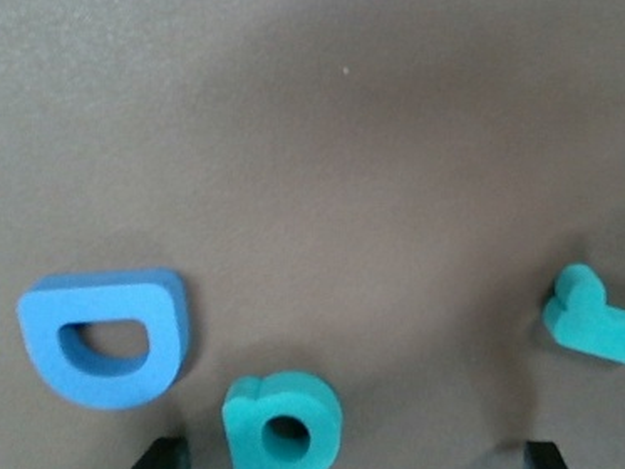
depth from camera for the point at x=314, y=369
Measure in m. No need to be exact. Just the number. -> 0.15
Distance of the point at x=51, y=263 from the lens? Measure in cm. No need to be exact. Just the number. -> 14
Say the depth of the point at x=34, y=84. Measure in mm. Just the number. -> 132
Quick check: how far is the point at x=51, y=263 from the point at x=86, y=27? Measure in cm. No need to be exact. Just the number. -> 5
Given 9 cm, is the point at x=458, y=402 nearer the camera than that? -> Nope.
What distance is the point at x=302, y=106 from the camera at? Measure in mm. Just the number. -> 128
